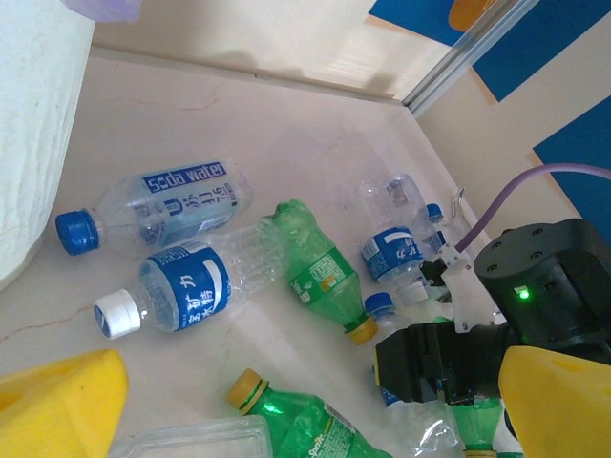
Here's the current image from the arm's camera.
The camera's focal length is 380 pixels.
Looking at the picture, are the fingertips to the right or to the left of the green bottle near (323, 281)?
Left.

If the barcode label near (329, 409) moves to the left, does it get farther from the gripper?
No.

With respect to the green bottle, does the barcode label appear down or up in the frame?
Down.

